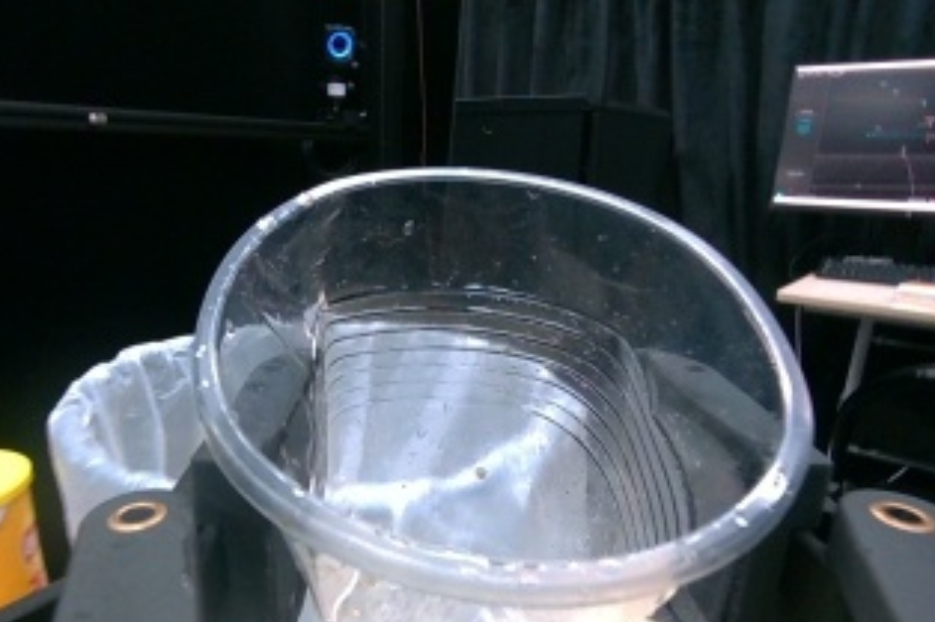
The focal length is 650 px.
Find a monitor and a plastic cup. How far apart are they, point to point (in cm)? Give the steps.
Monitor: at (918, 138), depth ≈ 153.3 cm
Plastic cup: at (504, 403), depth ≈ 16.3 cm
Gap in the image plane ≈ 128.5 cm
Depth gap = 153.3 − 16.3 = 137.0 cm
Straight-line distance = √(gap in the image plane² + depth gap²) = √(128.5² + 137.0²) = 187.8 cm
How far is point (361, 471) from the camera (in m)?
0.163
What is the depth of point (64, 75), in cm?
107.3
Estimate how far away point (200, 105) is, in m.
1.284
